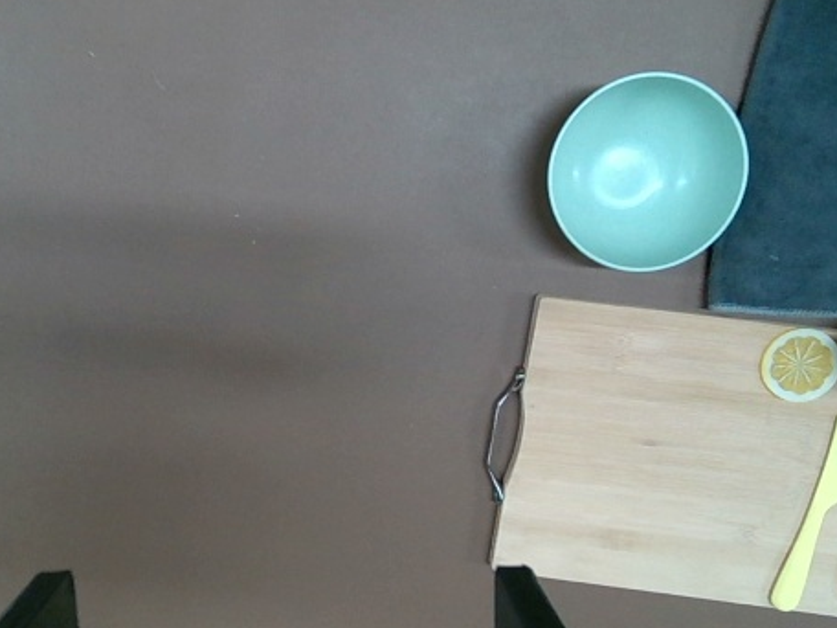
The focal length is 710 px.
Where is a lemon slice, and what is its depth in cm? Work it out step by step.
Pixel: (801, 364)
Edge pixels: (801, 329), (801, 401)
Span in pixels = 401 - 329 = 72 px
Actual span ≈ 5.7 cm
Depth = focal length · actual span / span in pixels = 710 · 5.7 / 72 = 56.2 cm
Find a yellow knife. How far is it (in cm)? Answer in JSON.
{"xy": [834, 482], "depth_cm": 55.7}
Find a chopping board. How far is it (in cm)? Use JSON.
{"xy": [663, 474], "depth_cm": 56.7}
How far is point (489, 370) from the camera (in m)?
0.57
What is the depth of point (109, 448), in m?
0.61
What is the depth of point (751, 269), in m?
0.54
